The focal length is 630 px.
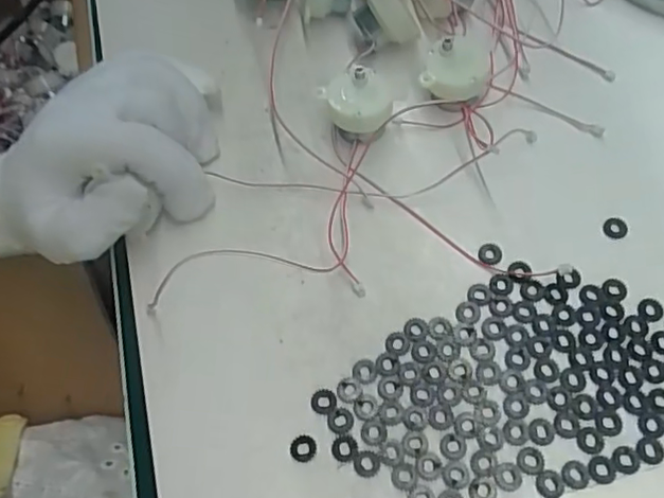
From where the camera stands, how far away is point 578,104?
1.030 feet

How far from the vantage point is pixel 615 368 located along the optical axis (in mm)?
257

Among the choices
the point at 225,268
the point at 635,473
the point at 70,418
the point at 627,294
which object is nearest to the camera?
the point at 635,473

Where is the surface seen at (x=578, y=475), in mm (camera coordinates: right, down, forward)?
(96, 88, 241)

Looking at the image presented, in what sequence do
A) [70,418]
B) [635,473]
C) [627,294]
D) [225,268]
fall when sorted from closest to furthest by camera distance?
[635,473] → [627,294] → [225,268] → [70,418]

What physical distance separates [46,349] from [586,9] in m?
0.381

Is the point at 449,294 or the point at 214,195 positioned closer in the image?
the point at 449,294

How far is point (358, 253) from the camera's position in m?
0.293

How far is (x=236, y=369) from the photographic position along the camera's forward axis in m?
0.273

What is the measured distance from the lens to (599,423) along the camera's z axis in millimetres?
249

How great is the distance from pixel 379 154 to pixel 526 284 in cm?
10.5

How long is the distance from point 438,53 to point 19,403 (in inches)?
13.28

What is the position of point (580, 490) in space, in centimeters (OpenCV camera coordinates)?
(9.6, 9.3, 23.8)

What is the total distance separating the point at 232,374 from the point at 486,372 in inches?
4.24

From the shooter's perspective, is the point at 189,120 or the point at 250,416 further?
the point at 189,120

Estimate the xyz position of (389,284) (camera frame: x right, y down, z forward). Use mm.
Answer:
(26, 16, 285)

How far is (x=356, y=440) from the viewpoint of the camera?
0.254m

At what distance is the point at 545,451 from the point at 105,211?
206mm

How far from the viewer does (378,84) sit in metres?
0.308

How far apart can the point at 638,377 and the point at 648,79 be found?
6.28 inches

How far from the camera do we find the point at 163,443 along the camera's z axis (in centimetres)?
26.3

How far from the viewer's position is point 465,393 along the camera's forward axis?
0.259 meters

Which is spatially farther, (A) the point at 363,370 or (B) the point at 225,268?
(B) the point at 225,268
